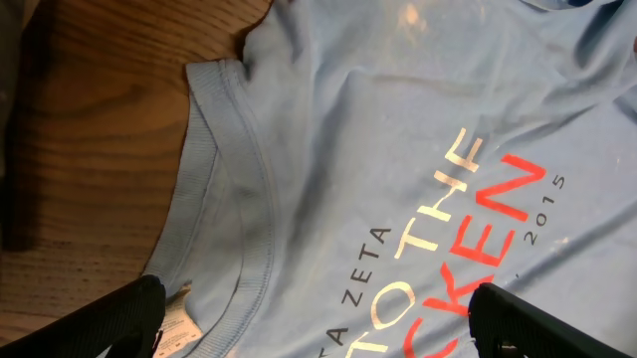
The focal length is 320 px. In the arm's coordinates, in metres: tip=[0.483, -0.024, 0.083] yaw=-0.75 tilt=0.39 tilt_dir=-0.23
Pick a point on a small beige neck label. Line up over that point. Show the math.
Small beige neck label: pixel (182, 332)
Where the gripper would land: (263, 201)
Gap right in the image ≈ -0.047 m
Gap up in the image ≈ -0.070 m
Image right, in the arm's axes = (cos(yaw), sin(yaw)) = (cos(-0.75), sin(-0.75)) = (0.732, -0.682)
Image up, in the arm's axes = (-sin(yaw), cos(yaw)) = (0.682, 0.732)
Move = gap right × image right + gap up × image up = -0.047 × (0.732, -0.682) + (-0.070) × (0.682, 0.732) = (-0.082, -0.019) m
Target = tip + move = (0.483, -0.024) + (-0.082, -0.019) = (0.401, -0.043) m
Distance to move = √((-0.082)² + (-0.019)²) = 0.084 m
Lined up before moving (within 0.02 m)? 0.084 ≥ 0.02, so no
